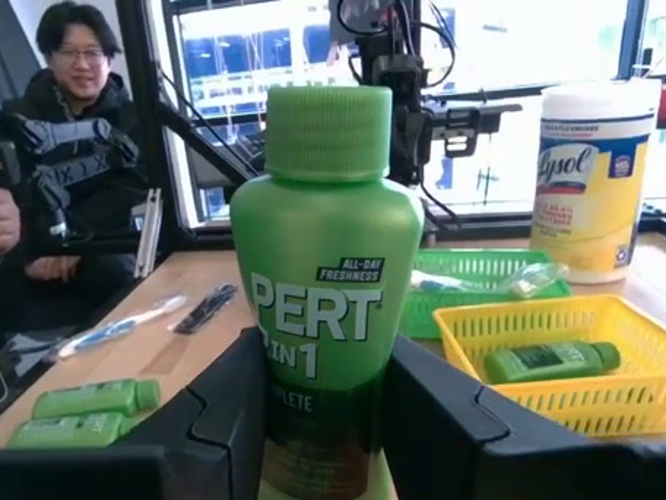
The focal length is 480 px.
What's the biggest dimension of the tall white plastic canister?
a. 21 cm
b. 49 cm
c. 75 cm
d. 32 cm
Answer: a
